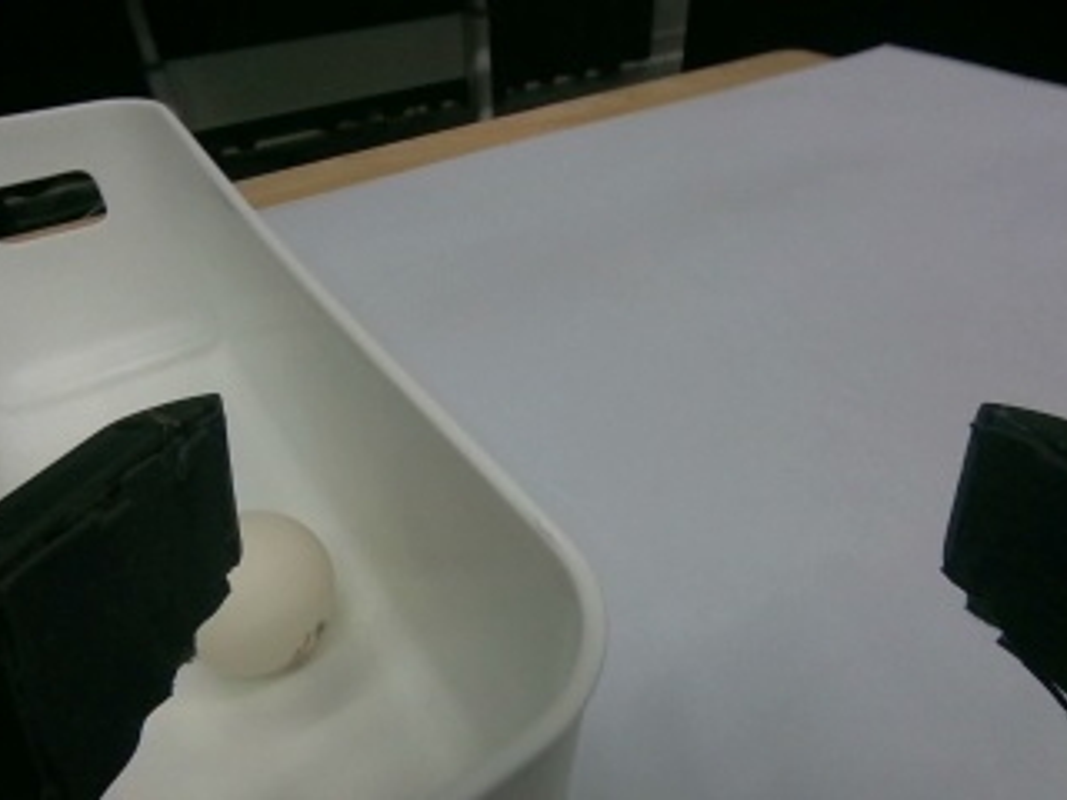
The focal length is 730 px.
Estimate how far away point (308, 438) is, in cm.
22.5
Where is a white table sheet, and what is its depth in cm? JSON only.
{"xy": [711, 295], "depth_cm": 33.1}
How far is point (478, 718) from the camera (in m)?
0.176
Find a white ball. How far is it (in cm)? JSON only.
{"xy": [255, 641], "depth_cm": 17.8}
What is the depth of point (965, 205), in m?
0.400
